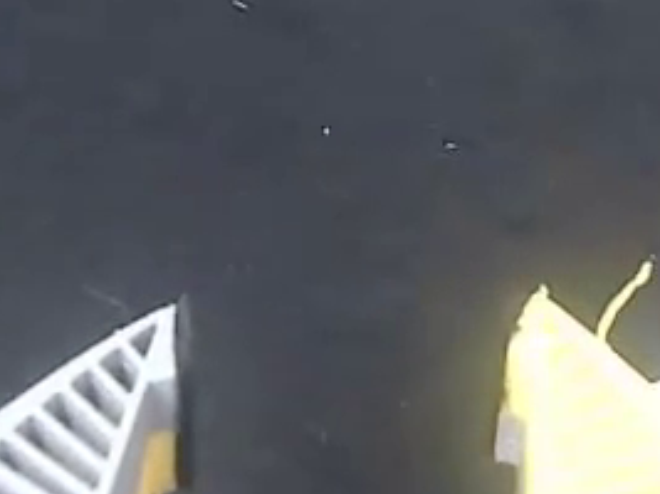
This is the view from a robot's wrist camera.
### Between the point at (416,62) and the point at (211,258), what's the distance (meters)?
Around 0.071 m.

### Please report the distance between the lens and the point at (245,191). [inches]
Around 9.3 in.

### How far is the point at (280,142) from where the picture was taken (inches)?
Around 9.7 in.

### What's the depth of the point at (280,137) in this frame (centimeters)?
Around 24.6 cm.

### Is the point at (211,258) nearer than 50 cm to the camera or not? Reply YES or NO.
YES.

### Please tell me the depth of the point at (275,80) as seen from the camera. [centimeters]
Around 25.6 cm.

